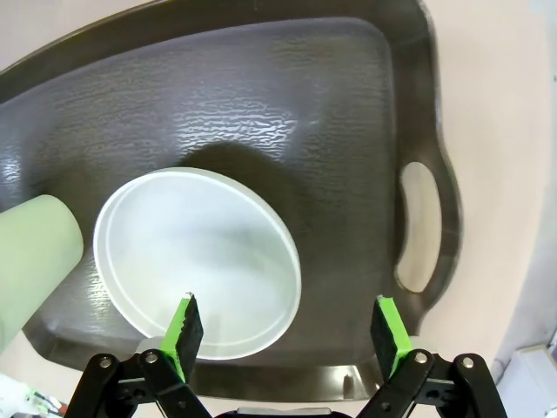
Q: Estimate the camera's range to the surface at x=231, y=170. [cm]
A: 18.8 cm
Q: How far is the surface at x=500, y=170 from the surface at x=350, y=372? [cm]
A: 19.4 cm
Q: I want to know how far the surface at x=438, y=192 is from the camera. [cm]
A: 15.7 cm
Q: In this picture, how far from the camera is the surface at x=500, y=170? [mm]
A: 174 mm
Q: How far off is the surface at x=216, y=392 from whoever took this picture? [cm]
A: 23.9 cm
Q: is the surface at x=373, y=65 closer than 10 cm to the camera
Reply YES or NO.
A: NO
